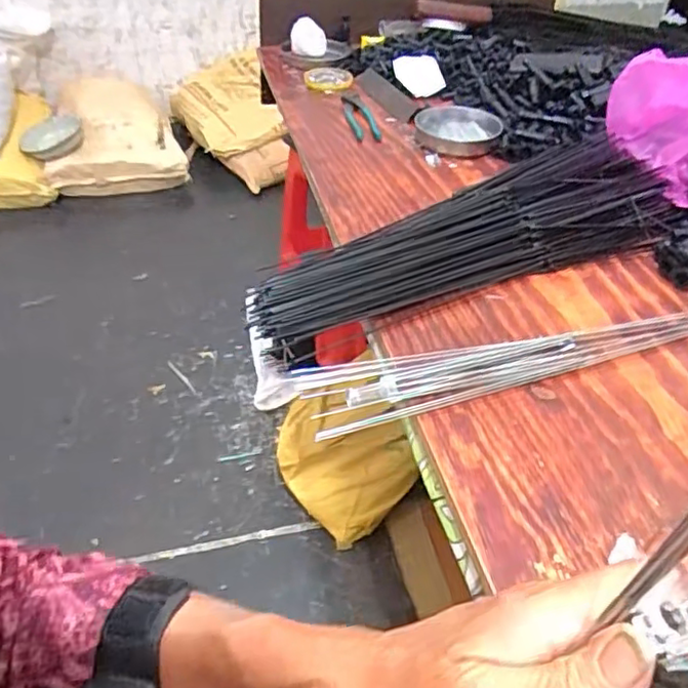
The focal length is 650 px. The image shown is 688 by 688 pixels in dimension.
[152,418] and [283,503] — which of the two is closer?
[283,503]

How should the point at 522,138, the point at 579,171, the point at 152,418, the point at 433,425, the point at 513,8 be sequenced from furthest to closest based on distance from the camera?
the point at 152,418 > the point at 513,8 > the point at 522,138 > the point at 579,171 > the point at 433,425

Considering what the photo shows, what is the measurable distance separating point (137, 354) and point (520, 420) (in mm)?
1303

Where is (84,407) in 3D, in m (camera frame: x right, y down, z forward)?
(-0.606, 0.146, 1.568)

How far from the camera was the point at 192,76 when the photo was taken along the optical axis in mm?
2499

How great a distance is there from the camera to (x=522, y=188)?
0.80 metres

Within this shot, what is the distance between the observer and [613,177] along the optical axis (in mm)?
790

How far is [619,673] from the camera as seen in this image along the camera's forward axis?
0.21 meters

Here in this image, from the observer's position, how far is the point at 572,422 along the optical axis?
21.40 inches

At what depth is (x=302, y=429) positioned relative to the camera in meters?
1.40

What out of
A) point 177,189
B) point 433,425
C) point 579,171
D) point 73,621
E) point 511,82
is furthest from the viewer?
point 177,189

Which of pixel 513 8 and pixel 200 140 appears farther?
pixel 200 140

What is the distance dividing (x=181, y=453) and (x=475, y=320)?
96.1 cm

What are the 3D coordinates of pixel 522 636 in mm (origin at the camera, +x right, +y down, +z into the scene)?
(63, 101, 228)

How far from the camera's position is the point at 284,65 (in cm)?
119.0

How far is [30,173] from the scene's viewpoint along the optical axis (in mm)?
2063

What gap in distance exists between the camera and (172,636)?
297mm

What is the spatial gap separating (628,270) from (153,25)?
87.29 inches

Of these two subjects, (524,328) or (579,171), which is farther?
(579,171)

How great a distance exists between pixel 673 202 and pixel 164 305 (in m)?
1.37

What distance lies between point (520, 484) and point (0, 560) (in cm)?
34.2

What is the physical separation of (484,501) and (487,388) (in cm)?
11.7

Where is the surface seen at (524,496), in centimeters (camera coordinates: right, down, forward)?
(13.7, 11.4, 48.7)
